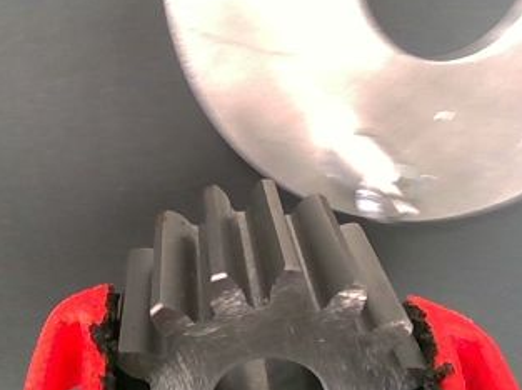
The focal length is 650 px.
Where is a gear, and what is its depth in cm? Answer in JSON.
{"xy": [267, 329], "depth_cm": 8.1}
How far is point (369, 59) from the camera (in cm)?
15.4
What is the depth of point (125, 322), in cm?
8.6
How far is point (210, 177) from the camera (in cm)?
16.6
